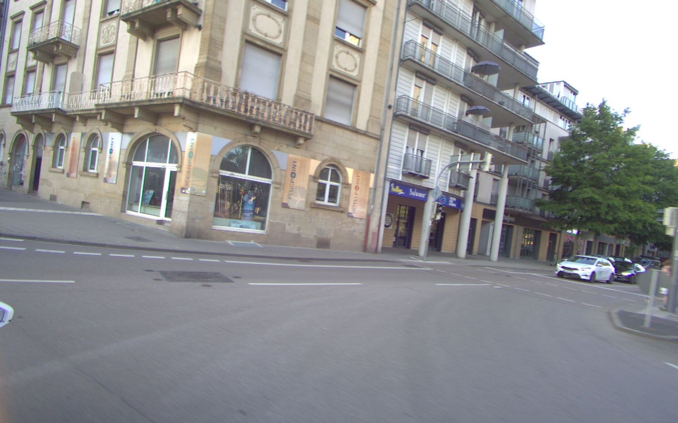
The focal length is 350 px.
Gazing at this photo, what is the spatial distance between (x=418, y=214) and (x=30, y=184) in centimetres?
2449

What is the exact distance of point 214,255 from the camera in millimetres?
11040

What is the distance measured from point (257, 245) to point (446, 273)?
7698 mm

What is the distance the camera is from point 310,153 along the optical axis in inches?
606

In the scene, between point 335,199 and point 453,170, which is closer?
point 335,199

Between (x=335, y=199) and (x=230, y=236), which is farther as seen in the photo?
(x=335, y=199)

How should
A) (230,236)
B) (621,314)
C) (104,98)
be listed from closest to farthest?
1. (621,314)
2. (230,236)
3. (104,98)

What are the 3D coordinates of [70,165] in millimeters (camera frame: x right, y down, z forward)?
(-13827, -2740, 17840)

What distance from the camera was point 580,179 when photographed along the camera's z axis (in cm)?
2914

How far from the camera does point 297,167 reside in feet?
49.4

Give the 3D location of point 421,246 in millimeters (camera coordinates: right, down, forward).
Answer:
(4779, 1452, 20711)

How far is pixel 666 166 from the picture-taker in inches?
1492

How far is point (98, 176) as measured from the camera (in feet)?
53.5

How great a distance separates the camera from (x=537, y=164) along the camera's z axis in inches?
1353

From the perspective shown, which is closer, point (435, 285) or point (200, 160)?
point (435, 285)

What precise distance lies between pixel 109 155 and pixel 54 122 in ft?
21.9

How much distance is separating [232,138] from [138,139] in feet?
15.4

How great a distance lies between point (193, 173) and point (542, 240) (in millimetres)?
35080

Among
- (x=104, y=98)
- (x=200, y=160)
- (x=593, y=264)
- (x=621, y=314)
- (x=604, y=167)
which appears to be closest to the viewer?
(x=621, y=314)

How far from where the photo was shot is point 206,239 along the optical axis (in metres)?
13.1

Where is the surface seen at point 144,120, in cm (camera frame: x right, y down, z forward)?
(-821, -403, 1456)

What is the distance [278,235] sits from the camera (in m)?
14.9

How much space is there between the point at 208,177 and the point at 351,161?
6613 mm
